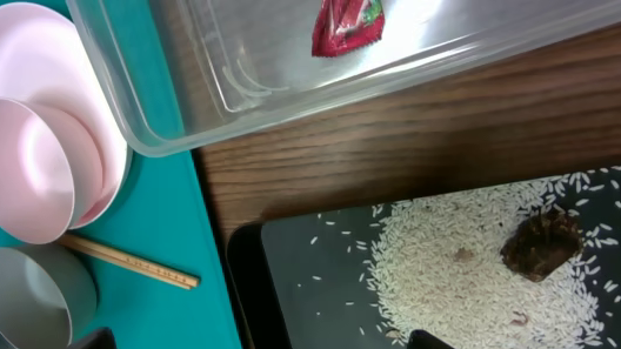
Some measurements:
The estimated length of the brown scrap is 4 centimetres.
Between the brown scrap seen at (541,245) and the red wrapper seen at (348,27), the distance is 16 centimetres.
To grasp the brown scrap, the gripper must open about 3 centimetres.
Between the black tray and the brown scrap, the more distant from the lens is the black tray.
